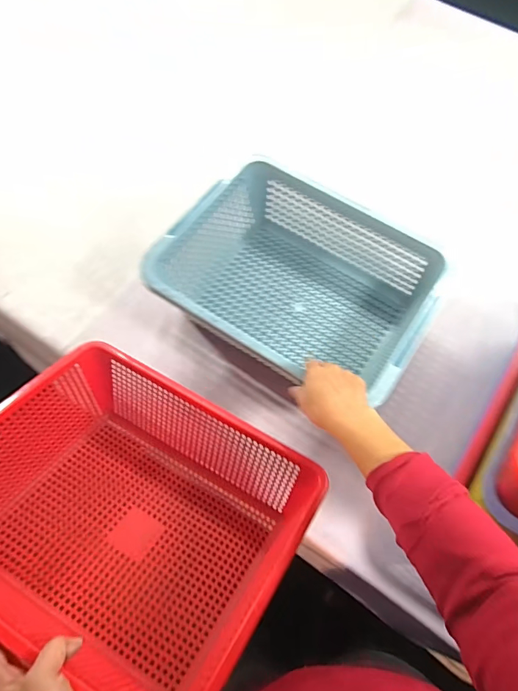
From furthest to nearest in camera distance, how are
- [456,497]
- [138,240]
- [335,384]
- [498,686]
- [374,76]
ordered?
1. [374,76]
2. [138,240]
3. [335,384]
4. [456,497]
5. [498,686]

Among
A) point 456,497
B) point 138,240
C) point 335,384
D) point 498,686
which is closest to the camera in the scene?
point 498,686

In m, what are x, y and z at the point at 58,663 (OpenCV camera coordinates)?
(-0.166, 0.266, 0.351)

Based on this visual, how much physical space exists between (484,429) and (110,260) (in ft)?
2.25

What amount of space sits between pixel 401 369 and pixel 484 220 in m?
0.58

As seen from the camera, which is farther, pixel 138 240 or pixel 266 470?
pixel 138 240

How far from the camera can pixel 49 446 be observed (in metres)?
0.60

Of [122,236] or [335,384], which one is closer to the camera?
[335,384]

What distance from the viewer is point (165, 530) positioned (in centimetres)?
56.7

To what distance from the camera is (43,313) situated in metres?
0.77

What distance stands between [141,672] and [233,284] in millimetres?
561

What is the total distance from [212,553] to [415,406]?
376 mm

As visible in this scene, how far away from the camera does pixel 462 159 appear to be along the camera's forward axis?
1.02m

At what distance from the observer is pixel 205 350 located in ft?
2.37

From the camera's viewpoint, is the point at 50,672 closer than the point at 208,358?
Yes

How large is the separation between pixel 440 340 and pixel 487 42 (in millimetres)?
839

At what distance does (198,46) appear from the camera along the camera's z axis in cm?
114.7

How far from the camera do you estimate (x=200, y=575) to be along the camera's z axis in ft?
1.74

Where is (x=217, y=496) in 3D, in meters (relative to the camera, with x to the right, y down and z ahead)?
(-0.058, 0.218, 0.603)

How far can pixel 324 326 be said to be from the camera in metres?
0.71

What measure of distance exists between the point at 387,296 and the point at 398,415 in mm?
210

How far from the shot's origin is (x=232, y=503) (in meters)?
0.60

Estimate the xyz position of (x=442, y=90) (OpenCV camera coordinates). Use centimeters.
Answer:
(45.8, -62.8, 108.0)
